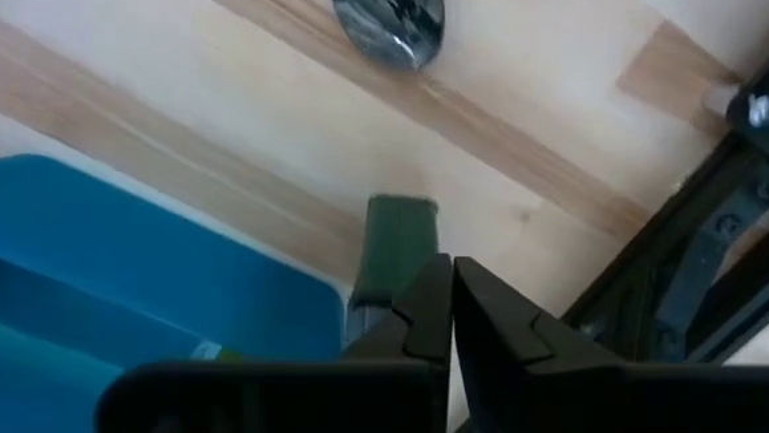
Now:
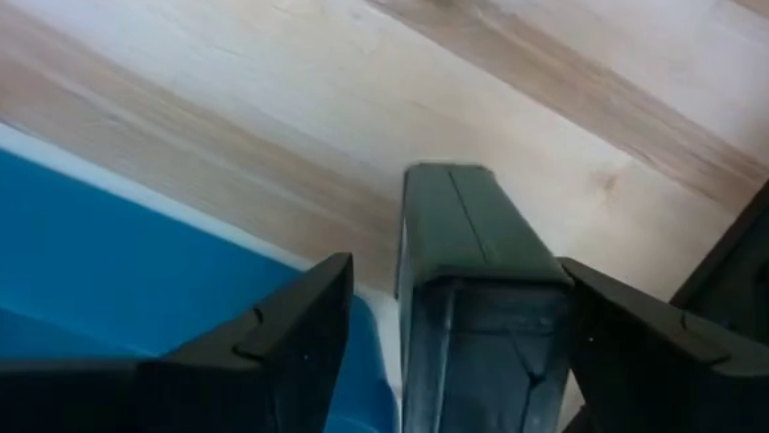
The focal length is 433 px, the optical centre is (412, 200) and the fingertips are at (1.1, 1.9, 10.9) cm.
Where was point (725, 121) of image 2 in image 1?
[616, 177]
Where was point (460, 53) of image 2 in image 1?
[412, 116]
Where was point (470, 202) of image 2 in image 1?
[406, 233]
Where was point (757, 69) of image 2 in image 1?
[641, 140]
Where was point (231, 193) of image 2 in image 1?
[237, 206]
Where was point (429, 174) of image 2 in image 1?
[384, 206]
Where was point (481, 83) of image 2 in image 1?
[428, 138]
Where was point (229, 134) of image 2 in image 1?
[235, 164]
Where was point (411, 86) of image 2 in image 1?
[375, 139]
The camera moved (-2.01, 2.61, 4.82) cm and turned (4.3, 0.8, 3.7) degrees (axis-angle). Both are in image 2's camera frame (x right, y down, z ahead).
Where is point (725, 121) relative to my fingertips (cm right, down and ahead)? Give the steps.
In image 1: (616, 177)
Lens distortion: small
Without the rotation = (616, 177) rotated by (-4.3, -0.8, -3.7) degrees = (607, 197)
Shift in x = 607 − 725 = -118 px
Pixels from centre = 607 − 412 = 195 px
Depth = (focal length × move right − pixels from centre × move ahead) / shift = (433 × (-2.01) − 195 × 4.82) / (-118) = (-870.33 − 939.9) / (-118) = -1810.23 / (-118) = 15.3 cm
Right of the camera = (x − centre x) × depth / focal length = (725 − 412) × 15.3 / 433 = 11.1 cm
Down from the camera = (y − centre y) × depth / focal length = (121 − 200) × 15.3 / 433 = -2.8 cm
Offset = (right, down, depth) − fingertips = (11.1, -2.8, 15.3) − (1.1, 1.9, 10.9) = (10.0, -4.7, 4.4) cm
Between the fingers? no
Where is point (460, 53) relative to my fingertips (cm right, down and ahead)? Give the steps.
In image 1: (412, 116)
Lens distortion: small
Without the rotation = (412, 116) rotated by (-4.3, -0.8, -3.7) degrees = (402, 150)
Shift in y = 150 − 53 = 97 px
Pixels from centre = 150 − 200 = -50 px
Depth = (focal length × move down − pixels from centre × move ahead) / shift = (433 × 2.61 − (-50) × 4.82) / 97 = (1130.13 − (-241)) / 97 = 1371.13 / 97 = 14.1 cm
Right of the camera = (x − centre x) × depth / focal length = (460 − 412) × 14.1 / 433 = 1.6 cm
Down from the camera = (y − centre y) × depth / focal length = (53 − 200) × 14.1 / 433 = -4.8 cm
Offset = (right, down, depth) − fingertips = (1.6, -4.8, 14.1) − (1.1, 1.9, 10.9) = (0.5, -6.7, 3.2) cm
Between the fingers? no
